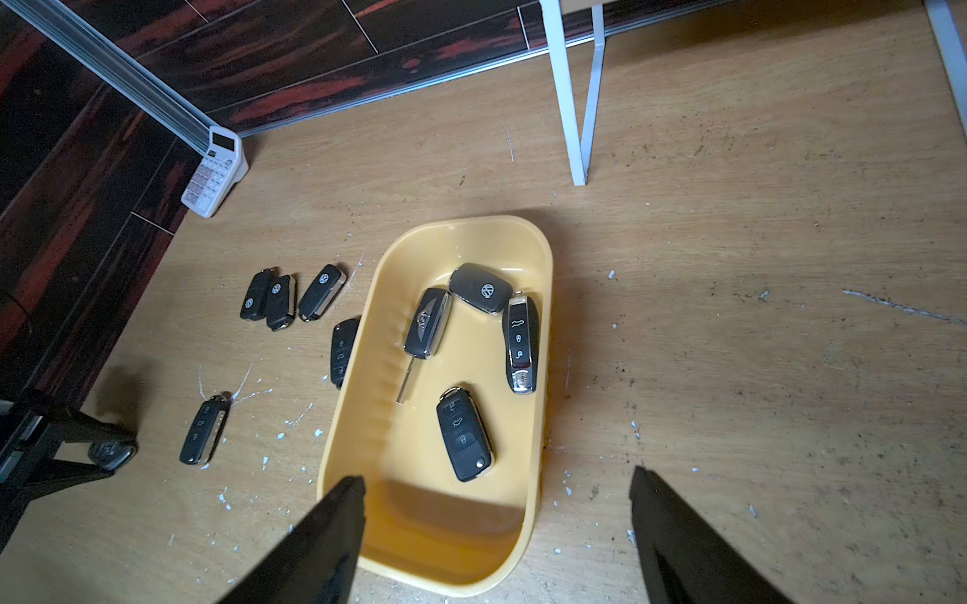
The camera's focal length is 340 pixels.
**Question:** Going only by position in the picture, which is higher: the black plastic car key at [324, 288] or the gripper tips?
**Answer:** the black plastic car key at [324, 288]

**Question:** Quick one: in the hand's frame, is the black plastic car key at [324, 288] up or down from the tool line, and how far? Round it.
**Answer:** down: 8 centimeters

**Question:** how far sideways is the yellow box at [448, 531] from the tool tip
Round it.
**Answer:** left: 3 centimeters

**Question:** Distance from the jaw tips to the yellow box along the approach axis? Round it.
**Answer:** 10 centimeters

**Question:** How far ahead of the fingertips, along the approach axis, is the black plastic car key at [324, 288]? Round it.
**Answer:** 30 centimeters

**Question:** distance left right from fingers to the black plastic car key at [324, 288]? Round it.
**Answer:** left: 20 centimeters

